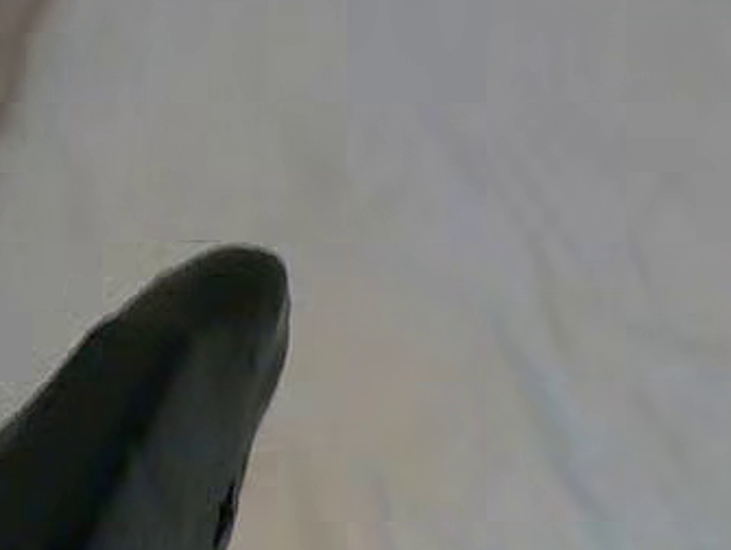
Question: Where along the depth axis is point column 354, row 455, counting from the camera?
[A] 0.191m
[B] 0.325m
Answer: [B]

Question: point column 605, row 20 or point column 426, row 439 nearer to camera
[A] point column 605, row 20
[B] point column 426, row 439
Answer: [B]

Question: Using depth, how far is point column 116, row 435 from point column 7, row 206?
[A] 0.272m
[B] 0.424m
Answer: [B]

